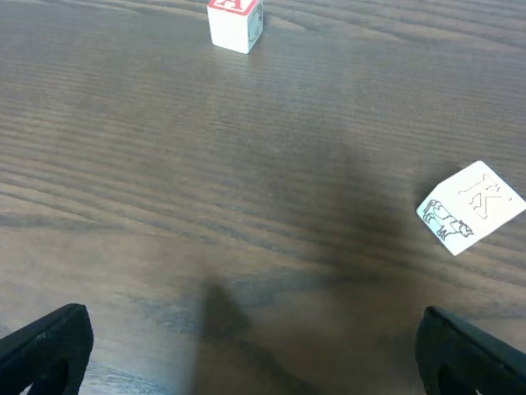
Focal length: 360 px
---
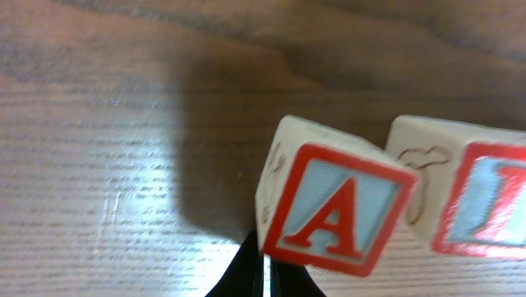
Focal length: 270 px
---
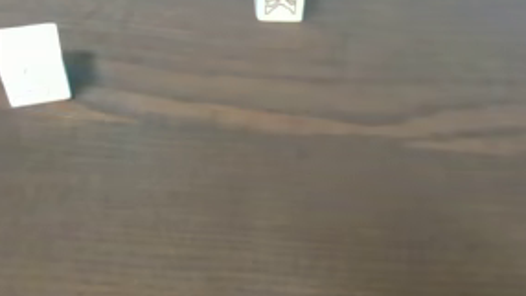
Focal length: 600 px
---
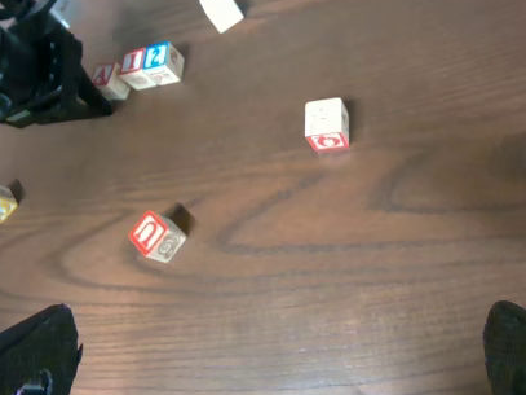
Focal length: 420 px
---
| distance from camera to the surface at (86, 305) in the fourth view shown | 15.8 in |
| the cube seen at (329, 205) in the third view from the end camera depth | 2.6 in |
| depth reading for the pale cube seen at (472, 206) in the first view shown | 6.7 in |
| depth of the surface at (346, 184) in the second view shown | 2.6 in |
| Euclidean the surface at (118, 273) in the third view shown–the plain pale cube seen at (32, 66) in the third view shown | 4.9 in |
